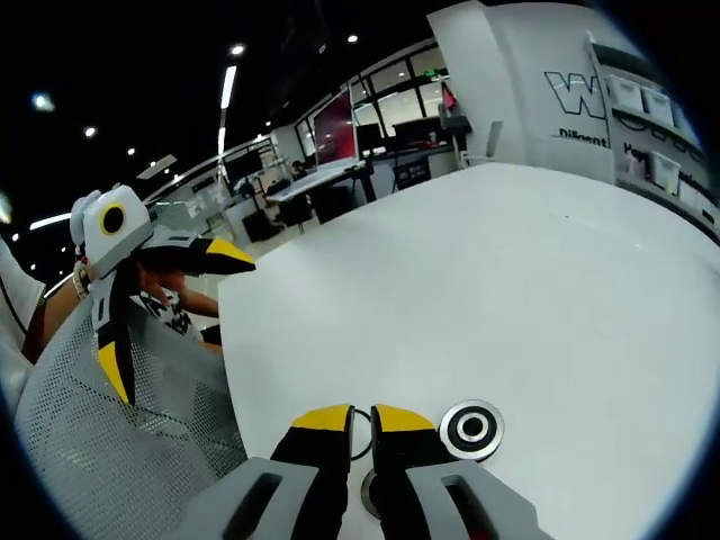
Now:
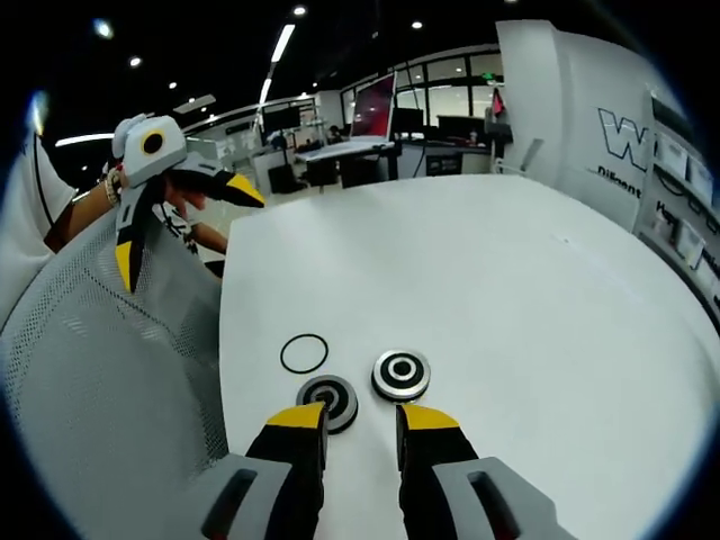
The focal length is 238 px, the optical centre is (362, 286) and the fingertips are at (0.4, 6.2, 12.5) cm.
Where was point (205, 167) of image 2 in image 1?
[176, 239]
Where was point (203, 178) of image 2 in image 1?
[177, 252]
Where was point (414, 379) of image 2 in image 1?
[486, 438]
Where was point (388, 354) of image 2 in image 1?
[455, 411]
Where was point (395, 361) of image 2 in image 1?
[464, 419]
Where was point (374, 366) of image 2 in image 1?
[439, 424]
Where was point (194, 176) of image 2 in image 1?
[167, 251]
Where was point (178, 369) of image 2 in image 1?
[199, 461]
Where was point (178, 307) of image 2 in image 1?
[183, 397]
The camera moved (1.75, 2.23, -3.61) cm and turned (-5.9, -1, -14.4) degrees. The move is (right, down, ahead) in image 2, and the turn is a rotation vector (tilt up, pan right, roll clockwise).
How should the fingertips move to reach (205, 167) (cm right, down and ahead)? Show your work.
Match in image 1: (176, 239)
Lens distortion: too large to triangulate
Depth ≈ 19.1 cm
Right of the camera ≈ -17.0 cm
Down from the camera ≈ -12.9 cm
Offset = (right, down, depth) - fingertips = (-17.0, -12.9, 19.1) - (0.4, 6.2, 12.5) = (-17.4, -19.1, 6.6) cm
Between the fingers? no
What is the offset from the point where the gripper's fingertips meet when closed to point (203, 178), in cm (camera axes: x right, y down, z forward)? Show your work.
Match in image 1: (177, 252)
Lens distortion: too large to triangulate
Depth ≈ 18.7 cm
Right of the camera ≈ -16.6 cm
Down from the camera ≈ -11.2 cm
Offset = (right, down, depth) - fingertips = (-16.6, -11.2, 18.7) - (0.4, 6.2, 12.5) = (-17.0, -17.4, 6.2) cm
Between the fingers? no
